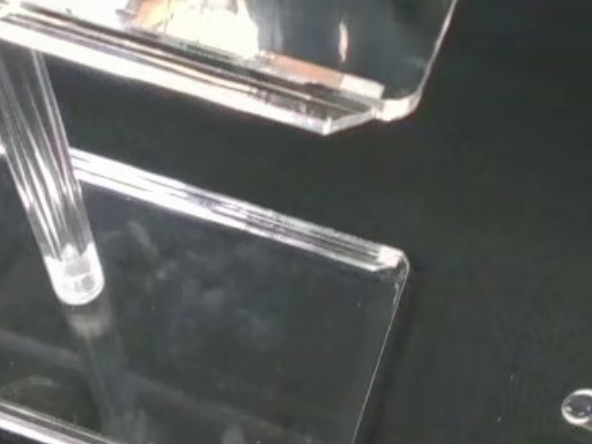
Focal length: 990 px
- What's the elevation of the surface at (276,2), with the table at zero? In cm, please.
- 18cm
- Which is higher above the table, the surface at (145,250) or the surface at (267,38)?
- the surface at (267,38)
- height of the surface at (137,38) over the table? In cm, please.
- 18cm
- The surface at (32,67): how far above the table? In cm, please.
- 12cm
